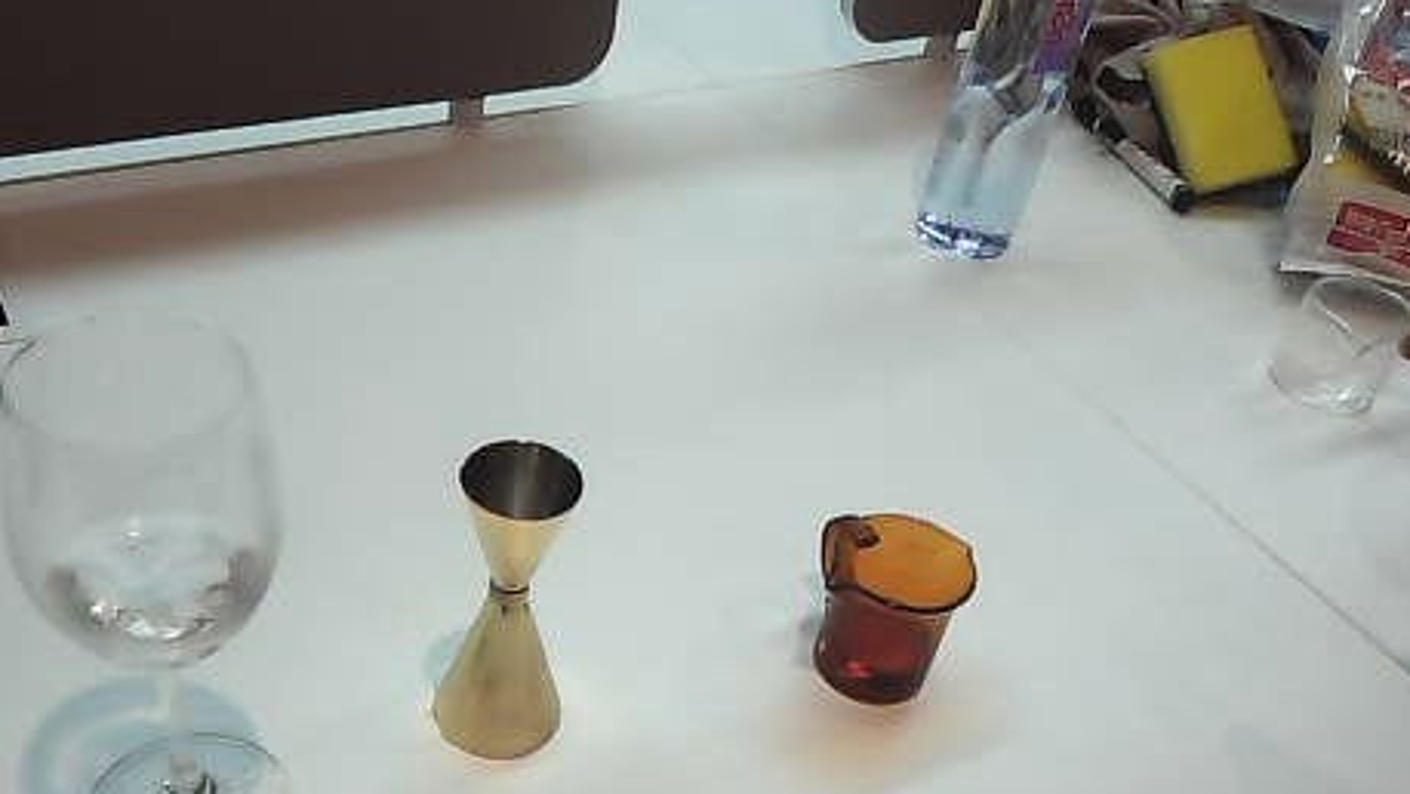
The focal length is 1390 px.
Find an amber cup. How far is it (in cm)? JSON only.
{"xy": [900, 573], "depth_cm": 58.1}
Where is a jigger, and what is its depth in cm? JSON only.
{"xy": [497, 709], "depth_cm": 54.4}
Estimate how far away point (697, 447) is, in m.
0.710
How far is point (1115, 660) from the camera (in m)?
0.633
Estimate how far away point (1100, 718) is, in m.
0.606
